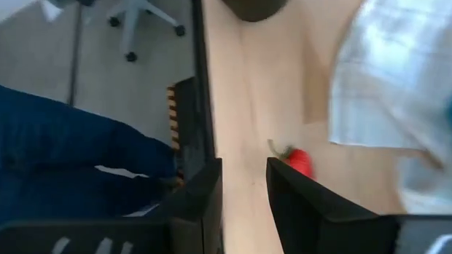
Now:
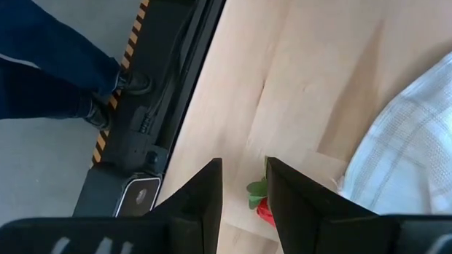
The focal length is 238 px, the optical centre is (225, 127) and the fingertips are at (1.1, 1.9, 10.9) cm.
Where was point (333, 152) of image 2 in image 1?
[315, 118]
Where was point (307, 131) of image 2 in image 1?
[292, 115]
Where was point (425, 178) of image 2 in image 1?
[383, 103]
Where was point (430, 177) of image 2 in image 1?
[387, 103]
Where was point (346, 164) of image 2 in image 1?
[328, 121]
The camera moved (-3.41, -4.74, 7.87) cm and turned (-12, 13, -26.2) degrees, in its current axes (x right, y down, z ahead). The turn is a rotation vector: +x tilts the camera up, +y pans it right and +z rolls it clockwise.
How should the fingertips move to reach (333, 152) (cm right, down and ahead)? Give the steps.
Same point in image 1: (315, 118)
Lens distortion: small
Corrected for the turn = (315, 118) rotated by (12, -13, 26.2) degrees = (266, 98)
Disparity in x = 266 - 333 = -67 px
Pixels from centre = 266 - 225 = 41 px
Depth = (focal length × move right - pixels from centre × move ahead) / disparity = (238 × (-3.41) - 41 × 7.87) / (-67) = (-811.58 - 322.67) / (-67) = -1134.25 / (-67) = 16.9 cm
Right of the camera = (x - centre x) × depth / focal length = (333 - 225) × 16.9 / 238 = 7.7 cm
Down from the camera = (y - centre y) × depth / focal length = (152 - 127) × 16.9 / 238 = 1.8 cm
From the fingertips = (right, down, depth) - fingertips = (7.7, 1.8, 16.9) - (1.1, 1.9, 10.9) = (6.6, -0.1, 6.0) cm
Would the fingertips close on that exact spot? no
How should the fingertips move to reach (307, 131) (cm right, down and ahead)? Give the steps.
Same point in image 1: (292, 115)
Lens distortion: small
Corrected for the turn = (292, 115) rotated by (12, -13, 26.2) degrees = (248, 85)
Disparity in x = 248 - 307 = -59 px
Pixels from centre = 248 - 225 = 23 px
Depth = (focal length × move right - pixels from centre × move ahead) / disparity = (238 × (-3.41) - 23 × 7.87) / (-59) = (-811.58 - 181.01) / (-59) = -992.59 / (-59) = 16.8 cm
Right of the camera = (x - centre x) × depth / focal length = (307 - 225) × 16.8 / 238 = 5.8 cm
Down from the camera = (y - centre y) × depth / focal length = (131 - 127) × 16.8 / 238 = 0.3 cm
From the fingertips = (right, down, depth) - fingertips = (5.8, 0.3, 16.8) - (1.1, 1.9, 10.9) = (4.7, -1.6, 5.9) cm
Would the fingertips close on that exact spot? no
